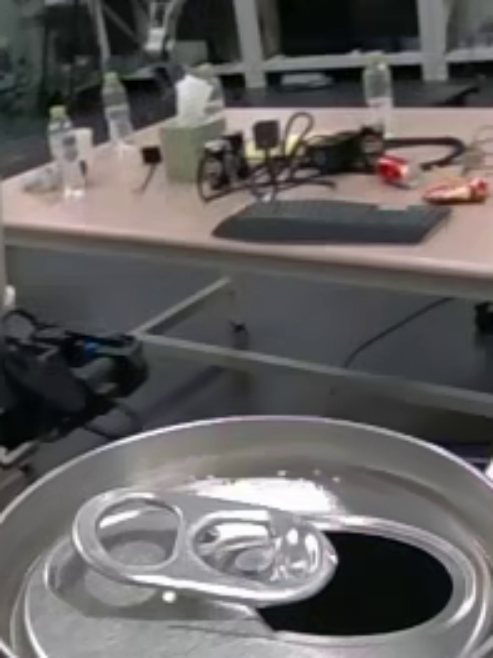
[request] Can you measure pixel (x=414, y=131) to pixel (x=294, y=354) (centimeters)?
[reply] 94.9 centimeters
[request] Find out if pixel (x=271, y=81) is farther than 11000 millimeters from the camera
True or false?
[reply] false
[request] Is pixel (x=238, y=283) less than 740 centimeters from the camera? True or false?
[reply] true
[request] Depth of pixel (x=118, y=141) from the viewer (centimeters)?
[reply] 277.5 centimeters
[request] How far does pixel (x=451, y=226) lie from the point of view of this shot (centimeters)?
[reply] 176.8 centimeters
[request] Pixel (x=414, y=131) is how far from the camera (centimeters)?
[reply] 242.7 centimeters
